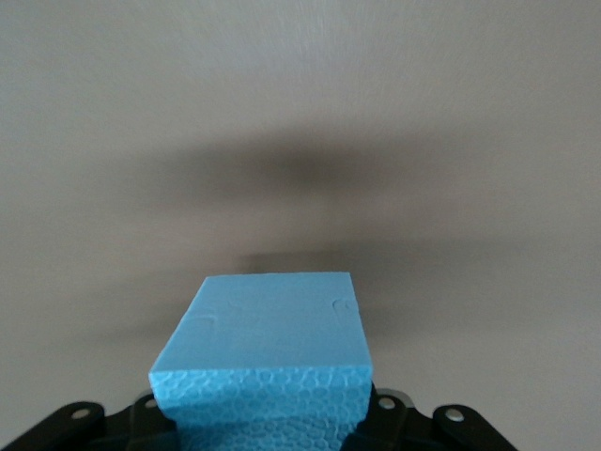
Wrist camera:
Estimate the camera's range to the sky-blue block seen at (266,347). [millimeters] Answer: Somewhere near 104 mm.
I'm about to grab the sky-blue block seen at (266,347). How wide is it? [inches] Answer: It measures about 2.3 in.
